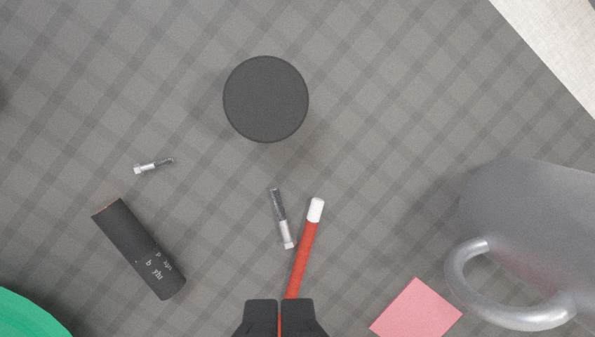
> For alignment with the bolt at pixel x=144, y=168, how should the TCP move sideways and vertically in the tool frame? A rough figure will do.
Left by 0.08 m and up by 0.03 m.
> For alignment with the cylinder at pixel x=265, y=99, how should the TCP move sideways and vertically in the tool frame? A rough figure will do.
Left by 0.01 m and up by 0.07 m.
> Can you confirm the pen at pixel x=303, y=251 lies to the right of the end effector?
Yes.
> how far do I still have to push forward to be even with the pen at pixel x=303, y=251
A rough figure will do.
0.10 m.
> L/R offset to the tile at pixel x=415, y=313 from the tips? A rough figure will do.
Right by 0.10 m.
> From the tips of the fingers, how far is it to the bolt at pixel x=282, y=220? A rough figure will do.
0.10 m.
